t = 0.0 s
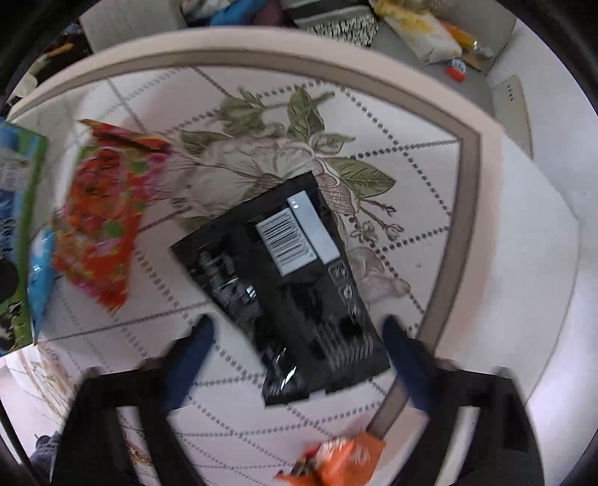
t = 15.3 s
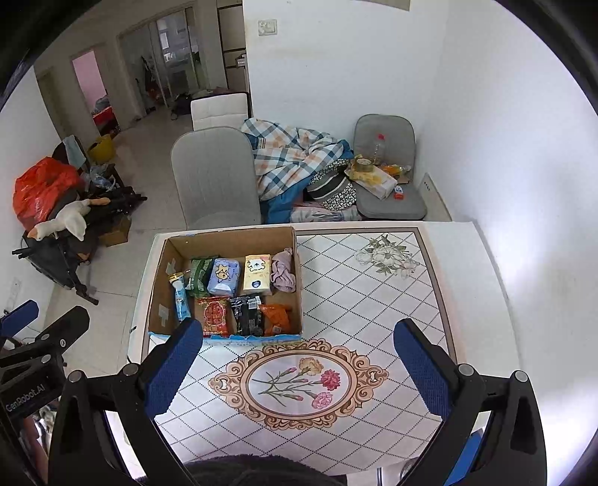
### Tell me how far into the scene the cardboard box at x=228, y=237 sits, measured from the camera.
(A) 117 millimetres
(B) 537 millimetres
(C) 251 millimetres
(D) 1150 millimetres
B

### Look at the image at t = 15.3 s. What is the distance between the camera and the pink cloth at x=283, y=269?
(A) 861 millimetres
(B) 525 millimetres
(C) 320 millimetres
B

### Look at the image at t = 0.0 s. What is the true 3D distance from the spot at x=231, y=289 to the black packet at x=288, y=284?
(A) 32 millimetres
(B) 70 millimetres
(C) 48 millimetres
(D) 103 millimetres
A

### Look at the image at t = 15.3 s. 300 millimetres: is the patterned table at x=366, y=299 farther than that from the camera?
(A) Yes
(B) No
A

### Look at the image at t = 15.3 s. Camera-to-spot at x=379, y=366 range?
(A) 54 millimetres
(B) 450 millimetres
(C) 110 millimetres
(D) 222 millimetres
B

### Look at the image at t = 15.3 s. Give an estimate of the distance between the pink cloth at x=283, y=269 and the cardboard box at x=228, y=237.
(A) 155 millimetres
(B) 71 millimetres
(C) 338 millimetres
A

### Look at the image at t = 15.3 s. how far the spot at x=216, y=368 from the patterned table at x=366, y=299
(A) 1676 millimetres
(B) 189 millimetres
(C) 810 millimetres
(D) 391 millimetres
D

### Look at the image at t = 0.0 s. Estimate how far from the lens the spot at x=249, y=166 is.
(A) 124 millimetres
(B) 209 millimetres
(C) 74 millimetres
A

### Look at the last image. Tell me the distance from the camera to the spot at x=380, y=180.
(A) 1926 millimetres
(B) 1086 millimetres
B

